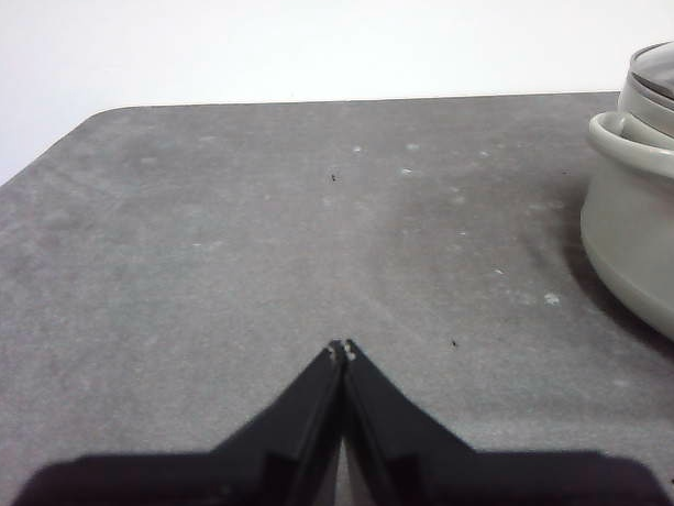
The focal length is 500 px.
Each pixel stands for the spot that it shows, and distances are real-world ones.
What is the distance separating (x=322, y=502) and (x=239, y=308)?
0.832 ft

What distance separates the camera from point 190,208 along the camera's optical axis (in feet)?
1.544

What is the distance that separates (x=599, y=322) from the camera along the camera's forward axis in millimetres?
326

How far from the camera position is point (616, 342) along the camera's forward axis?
0.311 m

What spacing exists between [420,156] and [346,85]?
9.21 inches

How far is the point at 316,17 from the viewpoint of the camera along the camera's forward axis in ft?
2.256

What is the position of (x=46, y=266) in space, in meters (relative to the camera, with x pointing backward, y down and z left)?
(-0.391, 0.011, 0.225)

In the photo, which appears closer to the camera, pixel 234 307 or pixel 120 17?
pixel 234 307

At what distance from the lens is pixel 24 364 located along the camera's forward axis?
304mm

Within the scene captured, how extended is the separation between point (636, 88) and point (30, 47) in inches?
29.03

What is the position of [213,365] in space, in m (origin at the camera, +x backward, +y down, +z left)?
(-0.299, 0.068, 0.074)

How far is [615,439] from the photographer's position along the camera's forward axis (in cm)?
25.2

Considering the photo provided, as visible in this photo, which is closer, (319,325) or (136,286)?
(319,325)

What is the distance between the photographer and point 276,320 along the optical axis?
0.333 m

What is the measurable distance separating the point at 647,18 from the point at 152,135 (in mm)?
707

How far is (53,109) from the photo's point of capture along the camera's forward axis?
73.3 centimetres

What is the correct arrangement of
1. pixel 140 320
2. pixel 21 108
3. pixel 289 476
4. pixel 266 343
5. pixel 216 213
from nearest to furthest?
pixel 289 476 → pixel 266 343 → pixel 140 320 → pixel 216 213 → pixel 21 108

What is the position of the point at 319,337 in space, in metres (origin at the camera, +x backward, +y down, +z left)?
(-0.319, 0.054, 0.011)

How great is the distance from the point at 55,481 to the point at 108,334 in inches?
11.64

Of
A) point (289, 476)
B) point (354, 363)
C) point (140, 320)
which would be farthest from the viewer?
point (140, 320)

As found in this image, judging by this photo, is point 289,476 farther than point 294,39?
No

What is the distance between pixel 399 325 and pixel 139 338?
0.551ft

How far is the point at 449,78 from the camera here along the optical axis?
742 mm
